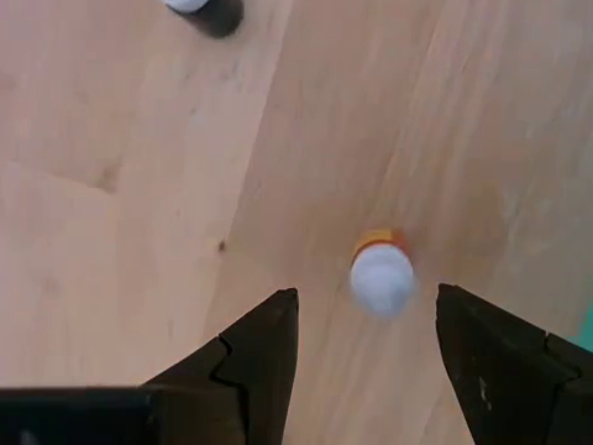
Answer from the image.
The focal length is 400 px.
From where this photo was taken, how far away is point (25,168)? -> 159 millimeters
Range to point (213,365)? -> 64 millimeters
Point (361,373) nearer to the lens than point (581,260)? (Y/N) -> N
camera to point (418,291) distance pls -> 139 millimeters
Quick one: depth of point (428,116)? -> 130 millimeters
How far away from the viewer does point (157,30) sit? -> 141 millimeters
